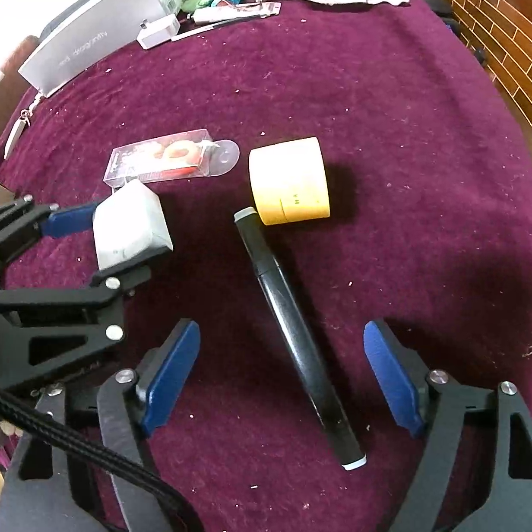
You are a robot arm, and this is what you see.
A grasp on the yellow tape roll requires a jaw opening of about 1.3 in.
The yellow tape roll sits 4.4 in from the camera.
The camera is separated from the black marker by 4.6 in.
